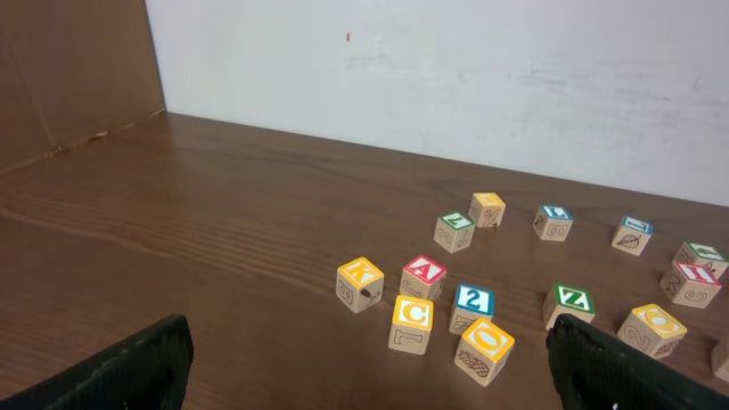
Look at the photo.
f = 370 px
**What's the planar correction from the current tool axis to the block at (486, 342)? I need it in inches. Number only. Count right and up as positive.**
(3.4, -5.2)

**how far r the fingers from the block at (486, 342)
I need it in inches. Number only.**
7.9

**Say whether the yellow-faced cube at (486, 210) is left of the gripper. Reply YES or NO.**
NO.

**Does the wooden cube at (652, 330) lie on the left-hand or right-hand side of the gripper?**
right

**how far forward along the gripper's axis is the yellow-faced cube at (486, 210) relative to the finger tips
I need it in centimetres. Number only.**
31.6

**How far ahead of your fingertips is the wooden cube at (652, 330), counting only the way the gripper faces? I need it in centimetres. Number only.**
14.5

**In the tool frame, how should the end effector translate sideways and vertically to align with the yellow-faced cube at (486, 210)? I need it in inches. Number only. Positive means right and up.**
(5.5, -4.8)

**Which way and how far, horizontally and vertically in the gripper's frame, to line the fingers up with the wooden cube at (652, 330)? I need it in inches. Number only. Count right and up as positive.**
(8.8, -5.6)

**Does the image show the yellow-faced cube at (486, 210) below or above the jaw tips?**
Above.

